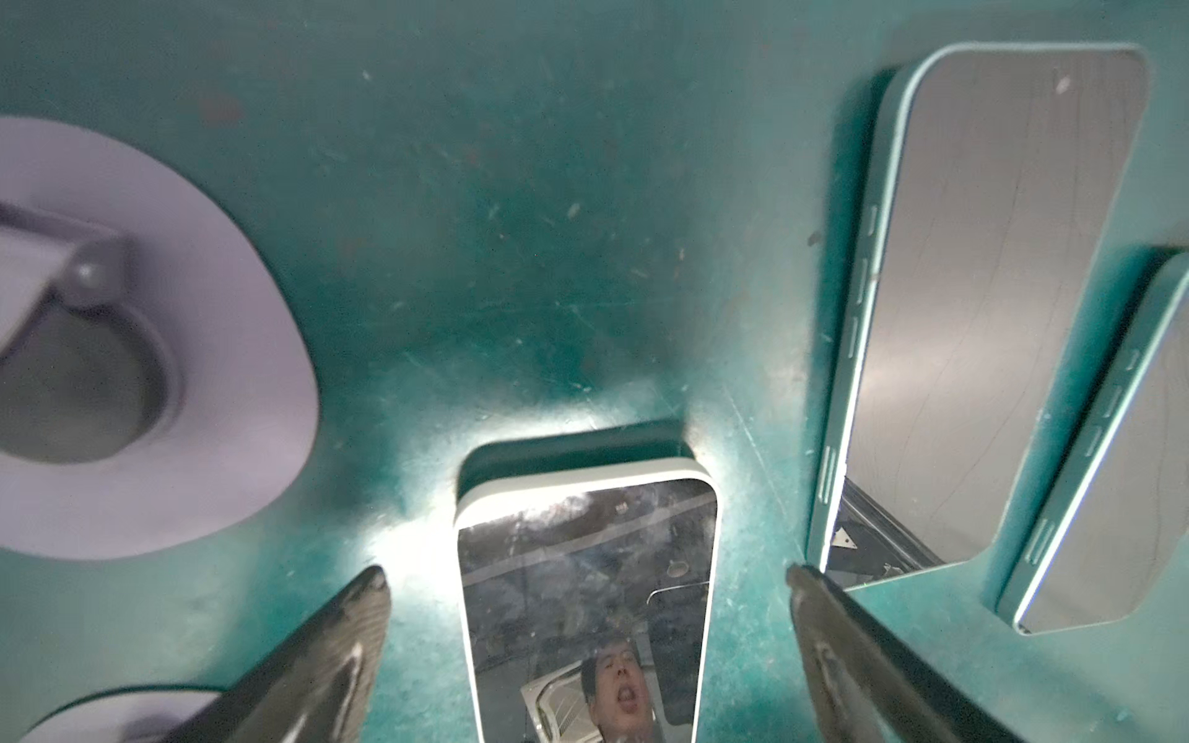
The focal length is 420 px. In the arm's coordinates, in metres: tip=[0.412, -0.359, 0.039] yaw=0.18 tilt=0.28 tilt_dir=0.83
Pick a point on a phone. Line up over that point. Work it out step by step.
Phone: at (586, 611)
Going straight down, the gripper lands at: (574, 540)
Error right in the picture ≈ 0.003 m
Error up in the picture ≈ -0.024 m
Picture right, in the arm's axes = (cos(yaw), sin(yaw)) = (cos(0.18), sin(0.18)) = (0.984, 0.179)
Picture up, in the arm's axes = (-sin(yaw), cos(yaw)) = (-0.179, 0.984)
Move = error right × picture right + error up × picture up = 0.003 × (0.984, 0.179) + (-0.024) × (-0.179, 0.984) = (0.007, -0.023) m
Target = tip + move = (0.412, -0.359) + (0.007, -0.023) = (0.419, -0.382) m
Distance to move = √(0.007² + (-0.023)²) = 0.024 m
Lined up before moving (within 0.02 m)? 0.024 ≥ 0.02, so no
